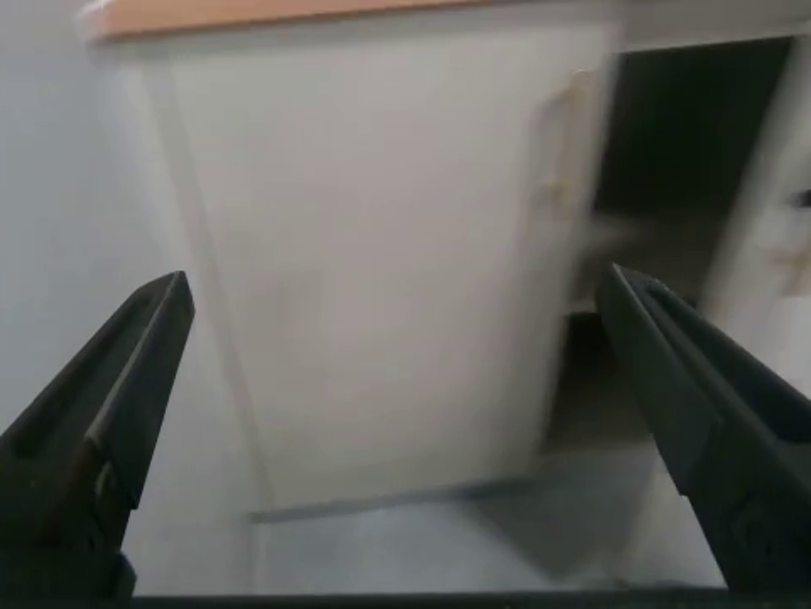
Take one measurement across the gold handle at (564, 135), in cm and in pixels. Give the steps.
Real span ≈ 13.1 cm
Endpoints: (554, 207), (573, 75)
Span in the image = √((573 - 554)² + (207 - 75)²) = 133 px
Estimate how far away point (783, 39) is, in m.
0.486
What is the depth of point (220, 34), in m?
0.403
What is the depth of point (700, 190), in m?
0.579
